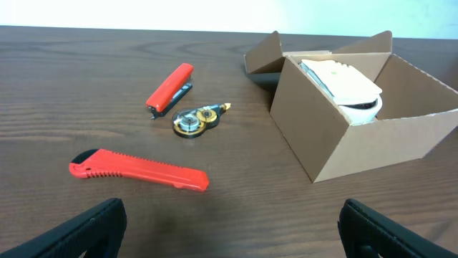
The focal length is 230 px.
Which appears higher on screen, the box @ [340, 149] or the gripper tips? The box @ [340, 149].
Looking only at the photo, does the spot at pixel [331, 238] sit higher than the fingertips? No.
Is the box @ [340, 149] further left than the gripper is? No.
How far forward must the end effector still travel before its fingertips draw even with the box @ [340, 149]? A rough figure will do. Around 14 cm.
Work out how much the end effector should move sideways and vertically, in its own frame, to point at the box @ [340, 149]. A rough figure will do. 12 cm to the right; 5 cm down.
